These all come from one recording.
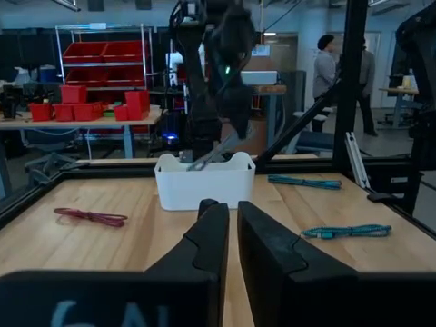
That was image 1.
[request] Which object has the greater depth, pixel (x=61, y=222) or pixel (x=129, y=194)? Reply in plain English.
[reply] Pixel (x=129, y=194) lies farther out.
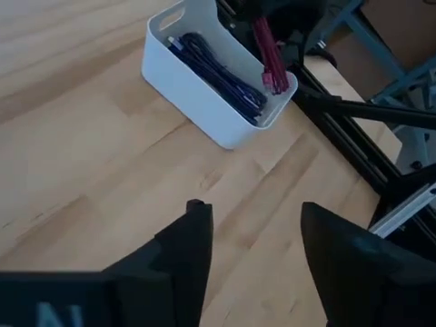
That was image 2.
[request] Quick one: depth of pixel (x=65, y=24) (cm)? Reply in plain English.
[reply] About 39.8cm.
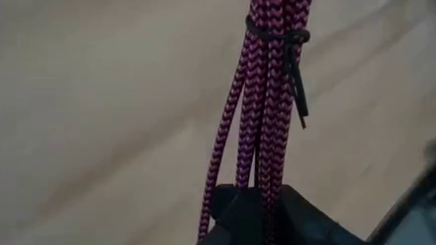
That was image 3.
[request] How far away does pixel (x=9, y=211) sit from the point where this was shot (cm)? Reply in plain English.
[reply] Close to 20.5cm.
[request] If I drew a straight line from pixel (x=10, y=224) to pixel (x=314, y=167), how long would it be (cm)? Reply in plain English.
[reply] roughly 24.0cm
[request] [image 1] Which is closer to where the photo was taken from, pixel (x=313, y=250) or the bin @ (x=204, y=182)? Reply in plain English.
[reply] Pretty sure it's pixel (x=313, y=250).
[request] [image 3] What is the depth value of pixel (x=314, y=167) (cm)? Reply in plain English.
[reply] Maybe 29.3cm.
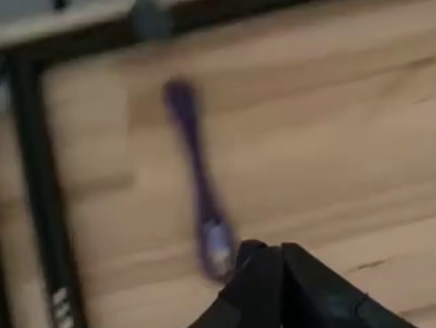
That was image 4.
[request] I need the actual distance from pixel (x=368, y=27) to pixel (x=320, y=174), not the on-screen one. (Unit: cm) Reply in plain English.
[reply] Roughly 12.0cm.
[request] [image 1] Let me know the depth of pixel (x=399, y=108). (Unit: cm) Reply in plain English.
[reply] The camera is 512.2cm from pixel (x=399, y=108).
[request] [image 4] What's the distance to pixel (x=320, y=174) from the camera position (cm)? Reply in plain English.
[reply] Its depth is about 31.6cm.
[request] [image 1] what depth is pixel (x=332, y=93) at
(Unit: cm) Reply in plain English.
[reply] Looks like 73.5cm.
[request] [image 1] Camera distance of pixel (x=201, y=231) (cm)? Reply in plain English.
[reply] Estimated at 7.9cm.
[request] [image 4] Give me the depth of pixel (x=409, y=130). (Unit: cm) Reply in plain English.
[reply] That's 31.6cm.
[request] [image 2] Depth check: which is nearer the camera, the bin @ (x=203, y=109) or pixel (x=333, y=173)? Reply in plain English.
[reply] The bin @ (x=203, y=109) is nearer.
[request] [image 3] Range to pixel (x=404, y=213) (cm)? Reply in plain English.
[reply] That's 32.8cm.
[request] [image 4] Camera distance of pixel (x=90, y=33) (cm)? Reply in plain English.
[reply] 33.1cm from the camera.
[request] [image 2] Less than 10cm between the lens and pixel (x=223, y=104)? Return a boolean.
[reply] false
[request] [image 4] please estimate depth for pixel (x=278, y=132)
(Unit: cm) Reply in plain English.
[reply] Its depth is about 32.3cm.
